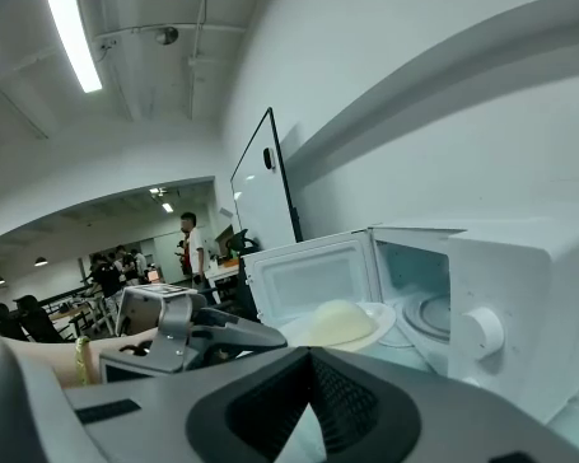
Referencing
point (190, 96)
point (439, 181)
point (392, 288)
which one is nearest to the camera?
point (392, 288)

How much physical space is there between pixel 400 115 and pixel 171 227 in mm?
5060

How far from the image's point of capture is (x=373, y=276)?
0.49m

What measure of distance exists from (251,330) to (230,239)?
1.64 m

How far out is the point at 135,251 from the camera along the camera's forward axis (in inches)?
159.70

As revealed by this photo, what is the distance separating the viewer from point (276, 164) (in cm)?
105.0

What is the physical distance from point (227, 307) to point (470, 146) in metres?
1.59

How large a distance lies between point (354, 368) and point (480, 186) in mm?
749

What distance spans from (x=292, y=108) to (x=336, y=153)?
1.302ft

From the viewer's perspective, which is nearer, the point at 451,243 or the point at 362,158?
the point at 451,243

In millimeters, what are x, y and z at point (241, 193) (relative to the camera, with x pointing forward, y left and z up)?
(1813, 459, 358)

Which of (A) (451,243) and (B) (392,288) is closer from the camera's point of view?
(A) (451,243)

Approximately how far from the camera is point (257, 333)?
0.20 m

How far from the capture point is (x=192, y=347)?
15.2cm

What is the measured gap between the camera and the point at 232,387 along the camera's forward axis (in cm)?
5.9

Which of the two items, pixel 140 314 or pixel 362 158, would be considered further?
pixel 362 158

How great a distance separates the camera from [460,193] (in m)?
0.53

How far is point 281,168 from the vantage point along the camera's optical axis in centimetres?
101.9

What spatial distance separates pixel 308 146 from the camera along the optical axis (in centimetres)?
109.1

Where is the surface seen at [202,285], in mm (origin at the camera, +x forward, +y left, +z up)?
(2594, 1247, -754)

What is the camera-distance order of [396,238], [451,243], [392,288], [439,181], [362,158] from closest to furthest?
[451,243], [396,238], [392,288], [439,181], [362,158]

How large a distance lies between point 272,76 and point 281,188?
90.3 cm

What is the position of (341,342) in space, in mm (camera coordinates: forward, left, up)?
(213, -64, -140)
